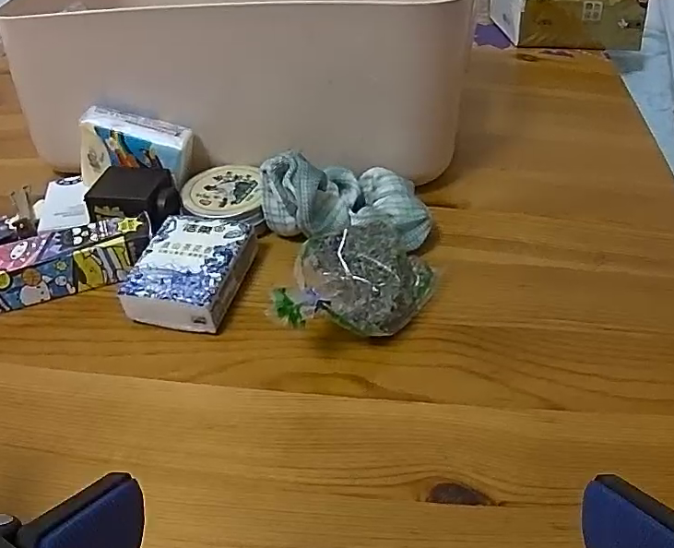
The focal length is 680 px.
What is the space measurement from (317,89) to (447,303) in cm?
13.2

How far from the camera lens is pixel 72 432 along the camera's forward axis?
0.893 ft

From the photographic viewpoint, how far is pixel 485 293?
334 millimetres

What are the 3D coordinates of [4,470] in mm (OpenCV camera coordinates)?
(-140, 79, 256)

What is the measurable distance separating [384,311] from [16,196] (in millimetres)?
261

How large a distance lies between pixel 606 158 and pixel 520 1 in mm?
219

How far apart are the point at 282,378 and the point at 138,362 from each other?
6.8cm

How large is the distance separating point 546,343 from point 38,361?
0.784 feet

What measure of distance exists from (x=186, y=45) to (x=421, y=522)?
265mm

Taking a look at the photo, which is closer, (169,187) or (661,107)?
(169,187)

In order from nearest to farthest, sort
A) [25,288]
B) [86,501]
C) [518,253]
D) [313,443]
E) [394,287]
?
[86,501] < [313,443] < [394,287] < [25,288] < [518,253]

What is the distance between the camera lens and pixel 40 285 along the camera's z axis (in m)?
0.334

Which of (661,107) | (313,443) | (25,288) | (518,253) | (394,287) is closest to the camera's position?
(313,443)

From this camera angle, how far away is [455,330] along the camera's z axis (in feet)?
1.030

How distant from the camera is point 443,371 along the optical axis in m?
0.294

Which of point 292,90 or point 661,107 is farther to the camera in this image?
point 661,107

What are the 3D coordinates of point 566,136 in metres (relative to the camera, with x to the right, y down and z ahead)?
(0.163, -0.100, 0.469)

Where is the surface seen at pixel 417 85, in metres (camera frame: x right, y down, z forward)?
(0.041, -0.099, 0.352)

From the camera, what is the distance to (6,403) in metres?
0.285

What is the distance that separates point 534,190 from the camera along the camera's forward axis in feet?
1.341

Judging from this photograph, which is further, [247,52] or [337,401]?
[247,52]

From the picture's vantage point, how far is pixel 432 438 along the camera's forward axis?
0.265 m

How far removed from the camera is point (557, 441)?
261 millimetres
